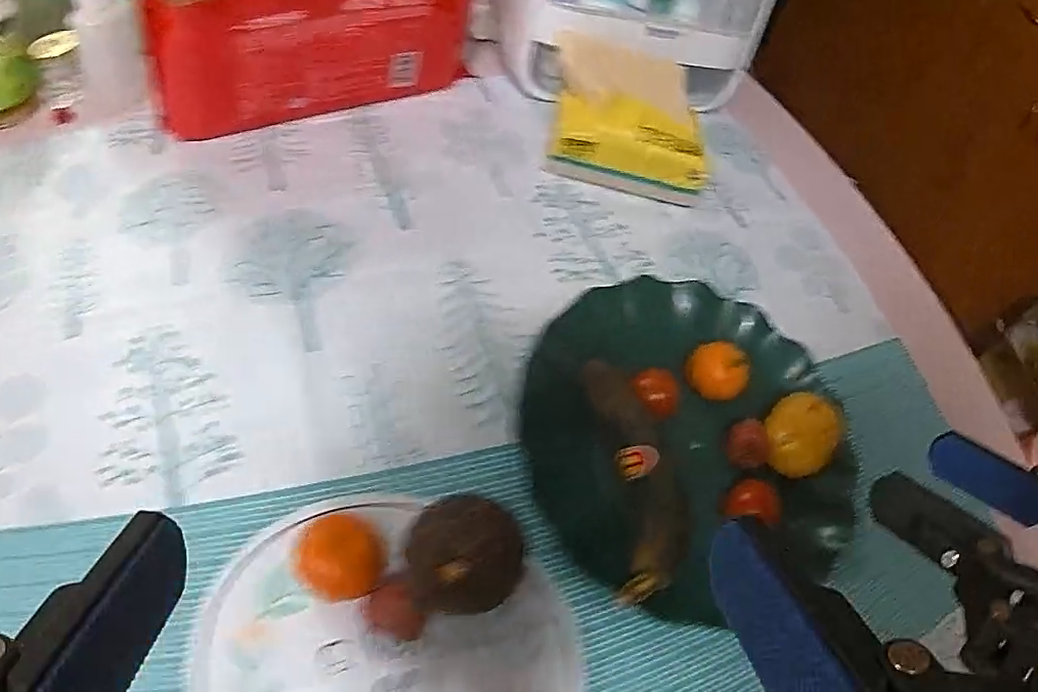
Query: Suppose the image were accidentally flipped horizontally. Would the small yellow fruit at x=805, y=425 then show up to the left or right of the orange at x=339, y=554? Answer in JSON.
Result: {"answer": "left"}
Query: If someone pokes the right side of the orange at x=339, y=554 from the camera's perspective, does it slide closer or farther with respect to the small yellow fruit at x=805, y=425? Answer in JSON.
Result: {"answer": "farther"}
